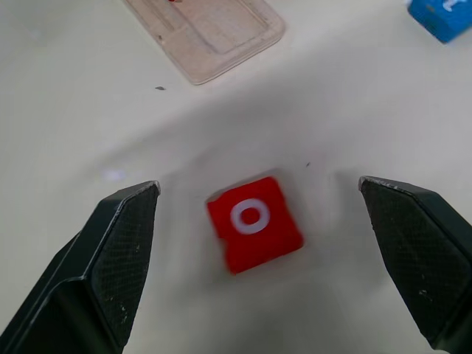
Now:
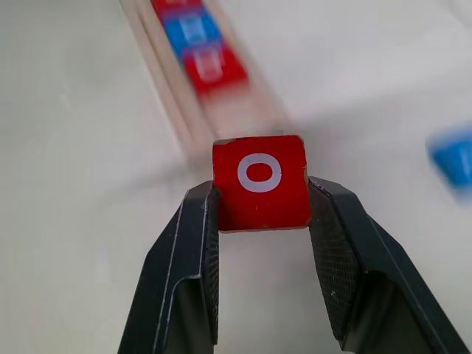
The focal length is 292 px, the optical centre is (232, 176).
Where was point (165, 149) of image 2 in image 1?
[142, 47]
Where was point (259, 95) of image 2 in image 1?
out of view
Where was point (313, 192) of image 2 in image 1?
on the gripper
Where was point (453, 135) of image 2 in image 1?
out of view
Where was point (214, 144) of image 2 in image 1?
moved
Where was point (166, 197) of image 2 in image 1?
[153, 88]
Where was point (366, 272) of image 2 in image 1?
on the gripper
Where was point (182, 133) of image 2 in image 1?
[155, 28]
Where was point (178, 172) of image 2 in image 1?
[160, 65]
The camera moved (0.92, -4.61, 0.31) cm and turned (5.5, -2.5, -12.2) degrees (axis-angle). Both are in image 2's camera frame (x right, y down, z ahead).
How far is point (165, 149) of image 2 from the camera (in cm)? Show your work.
Match in image 1: (142, 47)
Lens distortion: small
With the camera's turn undone = (142, 47) rotated by (-5.5, 2.5, 12.2) degrees = (184, 66)
Disparity in y = 66 - 149 = -83 px
Pixels from centre = 66 - 176 = -110 px
Depth = (focal length × move down - pixels from centre × move ahead) / disparity = (292 × (-4.61) - (-110) × 0.31) / (-83) = (-1346.12 - (-34.1)) / (-83) = -1312.02 / (-83) = 15.8 cm
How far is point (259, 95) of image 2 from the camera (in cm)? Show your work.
Match in image 1: out of view, so can't triangulate
Depth ≈ 17.1 cm
